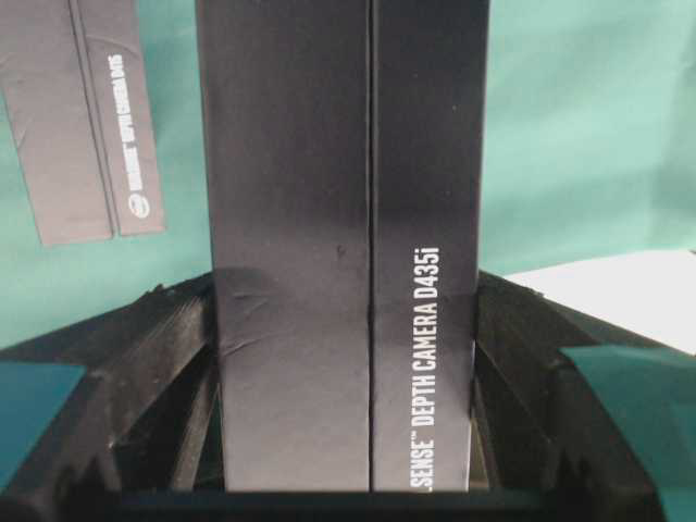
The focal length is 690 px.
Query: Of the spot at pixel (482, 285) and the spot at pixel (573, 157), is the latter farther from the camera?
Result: yes
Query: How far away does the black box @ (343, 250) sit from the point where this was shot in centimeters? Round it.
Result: approx. 13 centimeters
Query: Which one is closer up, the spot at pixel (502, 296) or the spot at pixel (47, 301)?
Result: the spot at pixel (502, 296)
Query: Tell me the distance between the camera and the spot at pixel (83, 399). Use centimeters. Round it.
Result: approx. 9 centimeters
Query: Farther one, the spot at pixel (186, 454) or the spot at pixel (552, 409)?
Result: the spot at pixel (186, 454)
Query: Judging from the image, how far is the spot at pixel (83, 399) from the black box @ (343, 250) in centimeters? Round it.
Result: approx. 6 centimeters
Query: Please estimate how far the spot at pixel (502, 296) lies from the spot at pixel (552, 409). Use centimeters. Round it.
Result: approx. 3 centimeters
